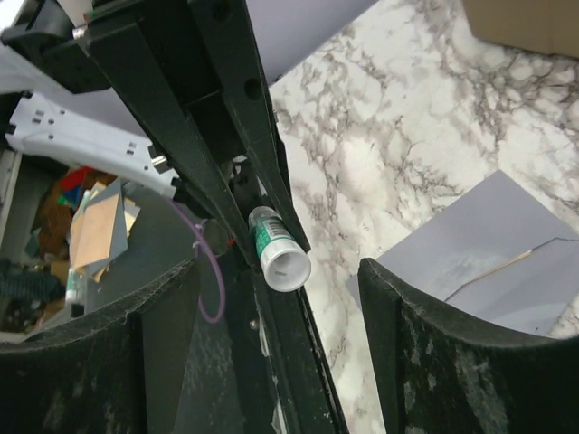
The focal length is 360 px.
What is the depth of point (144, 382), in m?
0.091
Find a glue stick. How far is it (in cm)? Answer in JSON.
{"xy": [286, 266], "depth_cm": 14.9}
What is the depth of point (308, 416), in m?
0.411
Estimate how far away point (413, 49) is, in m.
0.522
